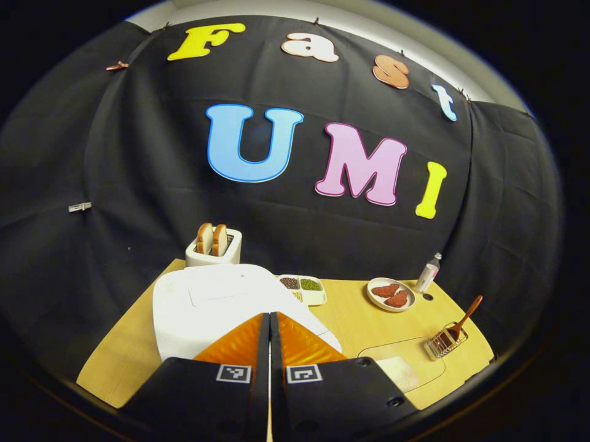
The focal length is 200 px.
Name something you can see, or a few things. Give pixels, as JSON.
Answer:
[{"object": "white toaster", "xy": [215, 260]}, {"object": "white rice cooker", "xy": [216, 301]}]

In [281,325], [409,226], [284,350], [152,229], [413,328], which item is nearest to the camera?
[284,350]

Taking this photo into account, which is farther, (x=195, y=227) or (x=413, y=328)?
(x=195, y=227)

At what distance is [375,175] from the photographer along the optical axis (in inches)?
26.89

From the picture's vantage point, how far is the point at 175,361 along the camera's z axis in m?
0.05

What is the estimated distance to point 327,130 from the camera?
60.8cm

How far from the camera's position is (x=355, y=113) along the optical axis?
0.60m

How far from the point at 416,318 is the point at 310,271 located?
46.9 cm

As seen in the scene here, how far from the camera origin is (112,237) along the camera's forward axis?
0.52 metres

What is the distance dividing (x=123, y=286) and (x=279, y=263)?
70.7 cm

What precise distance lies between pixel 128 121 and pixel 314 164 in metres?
0.72

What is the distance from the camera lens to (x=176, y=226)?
60.3 centimetres

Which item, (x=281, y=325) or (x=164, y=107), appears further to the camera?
(x=164, y=107)

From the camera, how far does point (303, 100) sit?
56.4cm

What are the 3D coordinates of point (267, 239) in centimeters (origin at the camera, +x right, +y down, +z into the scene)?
(-9.7, 7.3, 69.1)

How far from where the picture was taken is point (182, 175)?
566mm

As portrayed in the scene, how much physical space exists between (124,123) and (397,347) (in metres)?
1.21

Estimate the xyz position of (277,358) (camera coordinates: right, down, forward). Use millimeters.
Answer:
(-6, 81, 78)
